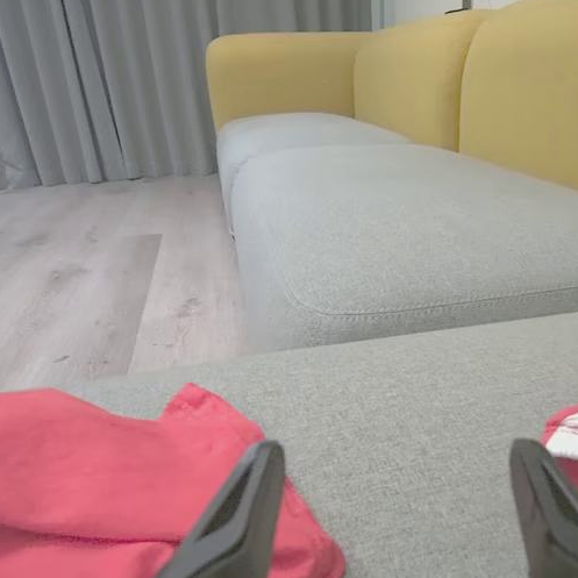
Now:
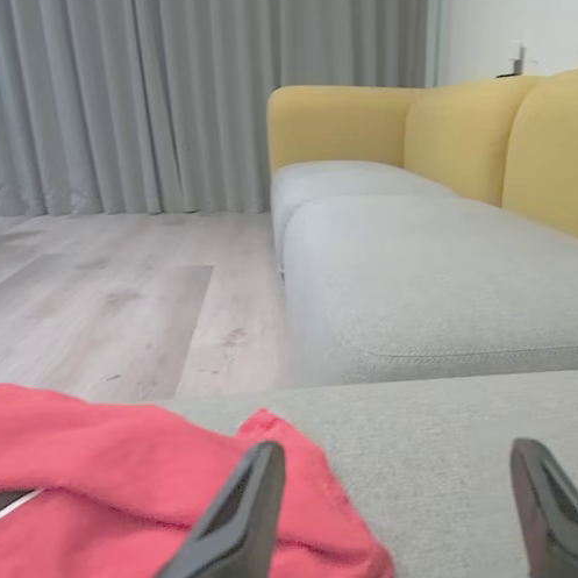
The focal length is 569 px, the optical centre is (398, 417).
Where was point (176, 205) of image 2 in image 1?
[118, 172]
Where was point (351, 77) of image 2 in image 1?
[294, 24]
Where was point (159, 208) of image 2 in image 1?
[101, 177]
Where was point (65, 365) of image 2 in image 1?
[8, 349]
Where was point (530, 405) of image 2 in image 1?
[498, 358]
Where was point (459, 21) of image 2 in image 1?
out of view
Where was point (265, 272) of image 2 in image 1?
[218, 237]
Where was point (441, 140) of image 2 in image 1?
[391, 85]
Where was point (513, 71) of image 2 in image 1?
[462, 6]
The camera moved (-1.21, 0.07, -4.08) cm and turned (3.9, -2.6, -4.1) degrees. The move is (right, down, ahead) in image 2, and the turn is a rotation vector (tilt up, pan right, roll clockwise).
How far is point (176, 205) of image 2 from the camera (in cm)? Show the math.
Same point in image 1: (118, 172)
Lens distortion: small
Without the rotation = (118, 172) rotated by (-3.9, 2.6, 4.1) degrees = (172, 204)
Shift in x = 172 - 176 = -4 px, too small to triangulate
Depth ~ 335.9 cm
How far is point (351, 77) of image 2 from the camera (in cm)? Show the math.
Same point in image 1: (294, 24)
Lens distortion: too large to triangulate
Depth ~ 325.7 cm
